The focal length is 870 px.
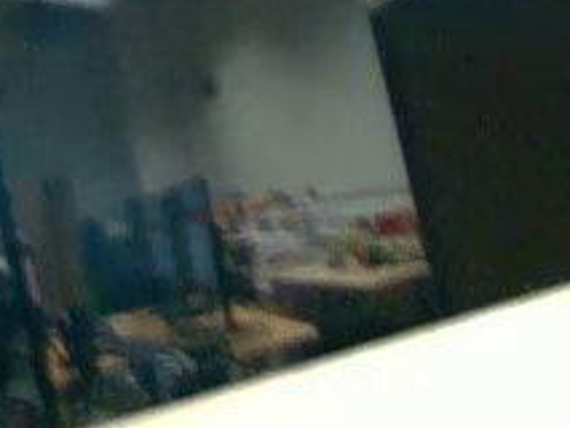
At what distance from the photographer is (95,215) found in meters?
0.617

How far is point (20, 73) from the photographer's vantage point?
1.993 feet

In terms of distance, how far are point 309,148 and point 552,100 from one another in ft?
0.664

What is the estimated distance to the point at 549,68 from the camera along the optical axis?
74.6cm

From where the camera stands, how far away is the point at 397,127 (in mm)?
697

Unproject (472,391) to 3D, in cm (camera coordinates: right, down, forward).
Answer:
(12.8, 12.7, 65.0)

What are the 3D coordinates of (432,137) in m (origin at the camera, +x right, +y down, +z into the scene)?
(0.106, -0.057, 0.706)

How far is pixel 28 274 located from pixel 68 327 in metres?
0.048

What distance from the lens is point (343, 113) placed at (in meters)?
0.684

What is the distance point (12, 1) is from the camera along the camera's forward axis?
61.2cm

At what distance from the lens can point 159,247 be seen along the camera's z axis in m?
0.630

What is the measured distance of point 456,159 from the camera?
2.332ft

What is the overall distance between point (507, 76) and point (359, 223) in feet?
0.547

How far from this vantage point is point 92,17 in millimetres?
630

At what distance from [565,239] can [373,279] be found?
16.1cm

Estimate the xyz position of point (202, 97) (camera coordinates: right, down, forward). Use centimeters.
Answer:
(-6.3, -8.5, 65.0)
